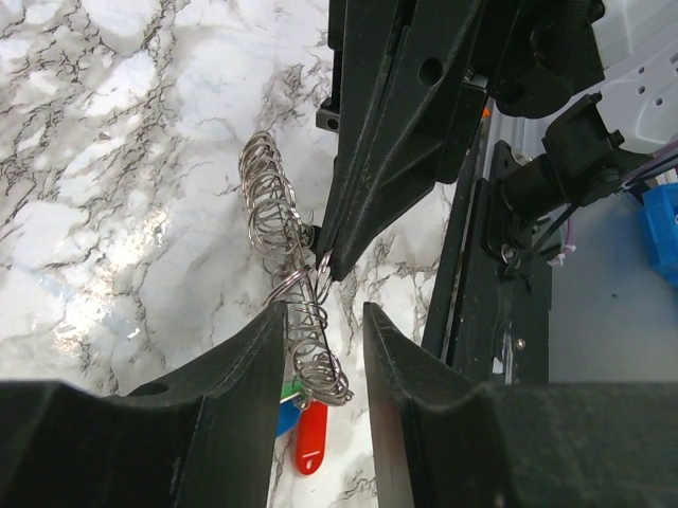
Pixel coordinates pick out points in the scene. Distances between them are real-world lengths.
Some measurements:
Please estimate how far the spot at (54, 75) lies from the spot at (487, 173). Reply in plain English.
Answer:
The estimated distance from the spot at (487, 173) to the spot at (54, 75) is 45 cm.
Tell me the distance between the camera and the spot at (520, 212). Reply in plain English.
Answer:
The spot at (520, 212) appears at a camera distance of 48 cm.
Give an estimate of the distance between the spot at (311, 460) and the spot at (129, 315). Reply in plain English.
Answer:
A straight line from the spot at (311, 460) to the spot at (129, 315) would be 13 cm long.
Tell me how far into the scene the spot at (129, 315) sits, measured from the camera. Reply in plain English.
Answer:
The estimated depth of the spot at (129, 315) from the camera is 23 cm.
How far does the camera sit from the spot at (311, 460)? Reply in plain English.
Answer:
The camera is separated from the spot at (311, 460) by 24 cm.
Camera-to-spot at (106, 151) range? Reply in plain English.
Answer:
Along the camera's viewing axis, the spot at (106, 151) is 26 cm out.
how far past the spot at (0, 216) is the spot at (54, 75), depth-wise
Reply in plain English.
Answer:
The spot at (54, 75) is more remote from the camera than the spot at (0, 216) by 4 cm.
